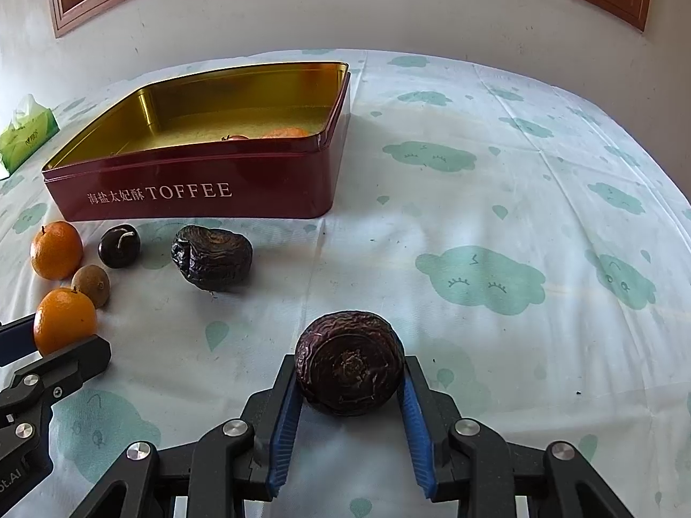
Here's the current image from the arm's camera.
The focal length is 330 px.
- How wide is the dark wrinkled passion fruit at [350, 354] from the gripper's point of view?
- 3.6 cm
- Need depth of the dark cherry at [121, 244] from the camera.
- 15.2 cm
